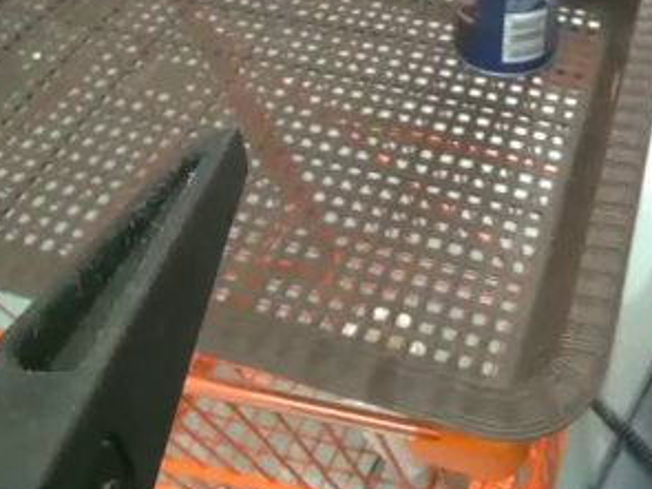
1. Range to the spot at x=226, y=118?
43.8 cm
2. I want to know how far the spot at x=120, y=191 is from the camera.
41.9 cm
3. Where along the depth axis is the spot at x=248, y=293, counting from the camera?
36.6 cm
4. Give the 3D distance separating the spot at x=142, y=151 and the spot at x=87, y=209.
4.4 cm
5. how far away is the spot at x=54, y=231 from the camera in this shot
41.2 cm
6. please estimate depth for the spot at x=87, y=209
41.8 cm
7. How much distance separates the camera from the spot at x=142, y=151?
43.2 cm
